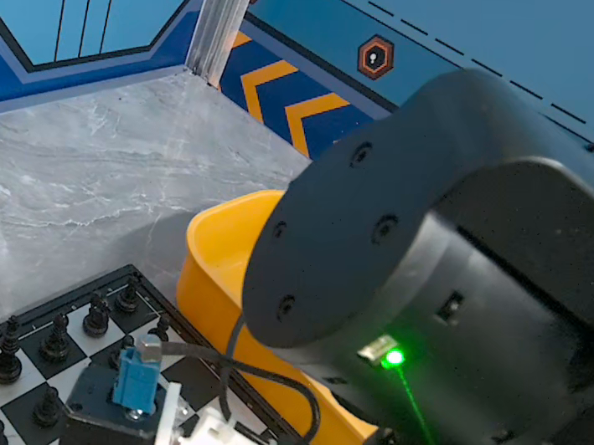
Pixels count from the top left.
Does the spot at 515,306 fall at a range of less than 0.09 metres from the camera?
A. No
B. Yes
A
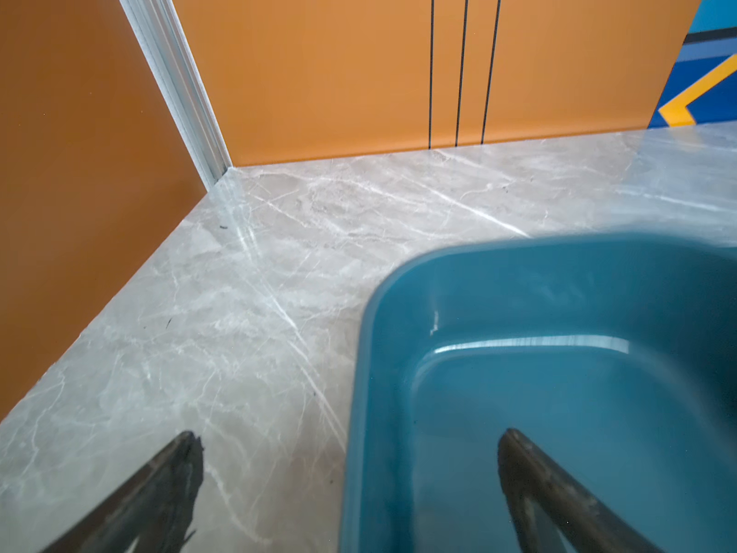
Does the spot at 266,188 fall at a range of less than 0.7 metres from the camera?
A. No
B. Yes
B
